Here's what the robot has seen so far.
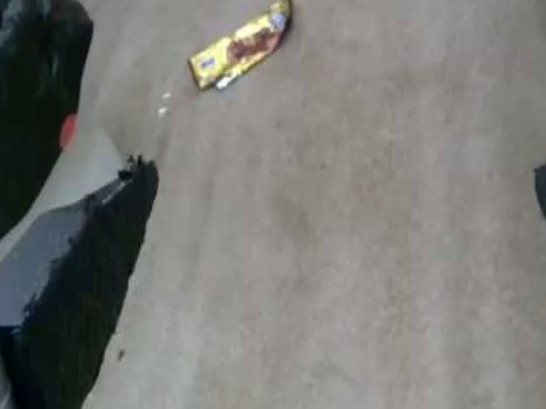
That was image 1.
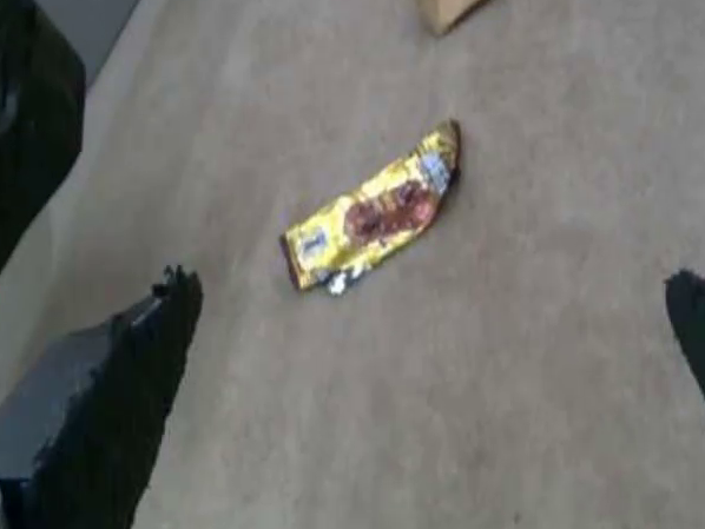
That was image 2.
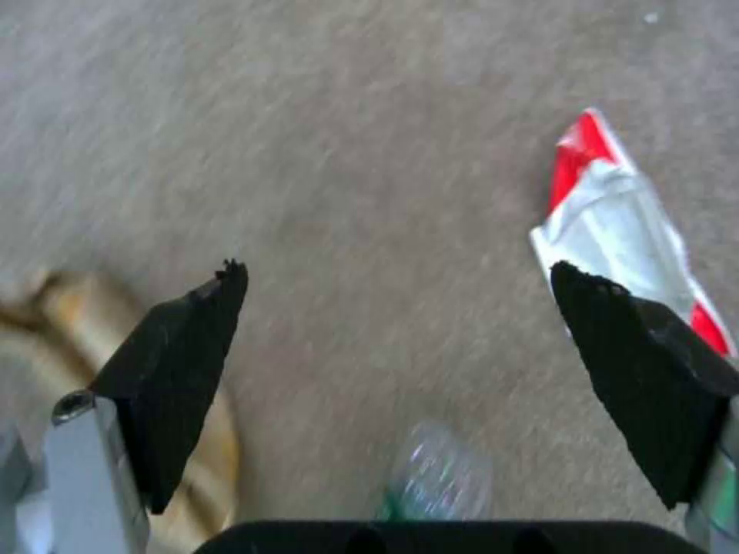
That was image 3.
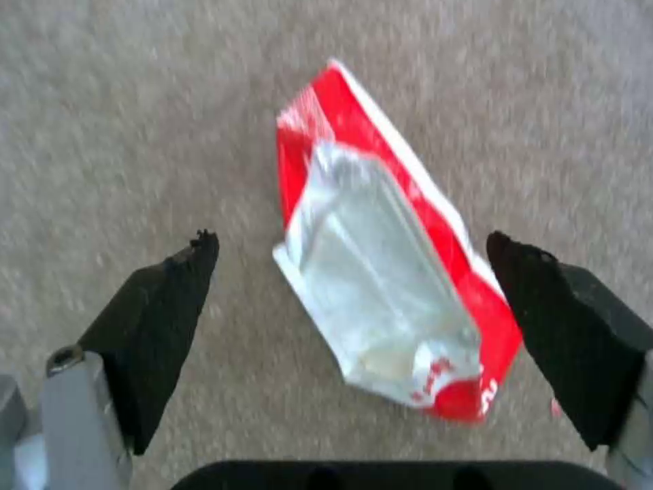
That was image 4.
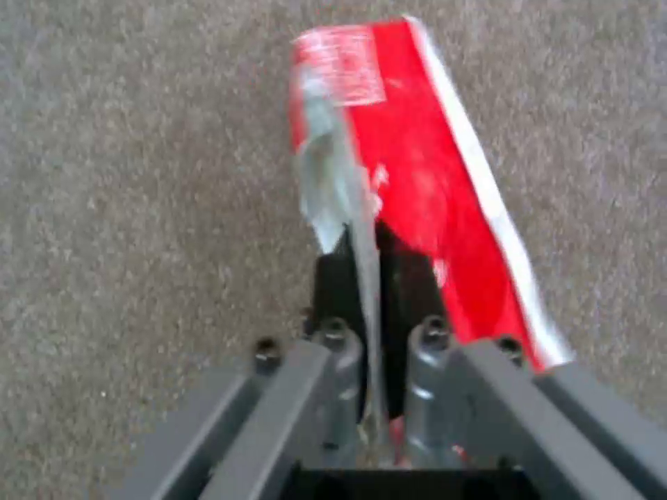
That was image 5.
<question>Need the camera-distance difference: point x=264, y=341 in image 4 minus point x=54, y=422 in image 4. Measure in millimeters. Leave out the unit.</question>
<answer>108</answer>
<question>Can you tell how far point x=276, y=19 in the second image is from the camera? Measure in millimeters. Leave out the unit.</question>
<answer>865</answer>
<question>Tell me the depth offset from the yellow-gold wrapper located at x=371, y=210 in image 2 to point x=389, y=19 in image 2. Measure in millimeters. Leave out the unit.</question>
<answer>155</answer>
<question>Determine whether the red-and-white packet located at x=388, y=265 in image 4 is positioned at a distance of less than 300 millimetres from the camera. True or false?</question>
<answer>True.</answer>
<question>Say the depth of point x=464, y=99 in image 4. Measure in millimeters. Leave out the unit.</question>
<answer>216</answer>
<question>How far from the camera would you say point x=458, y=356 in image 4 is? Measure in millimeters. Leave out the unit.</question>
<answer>137</answer>
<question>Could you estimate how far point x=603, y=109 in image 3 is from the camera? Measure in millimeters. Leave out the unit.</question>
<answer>304</answer>
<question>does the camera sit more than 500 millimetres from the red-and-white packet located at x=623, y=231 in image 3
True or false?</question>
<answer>False.</answer>
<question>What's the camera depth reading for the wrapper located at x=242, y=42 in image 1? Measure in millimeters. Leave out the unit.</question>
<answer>810</answer>
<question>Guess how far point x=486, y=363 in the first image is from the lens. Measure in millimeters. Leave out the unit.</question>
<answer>450</answer>
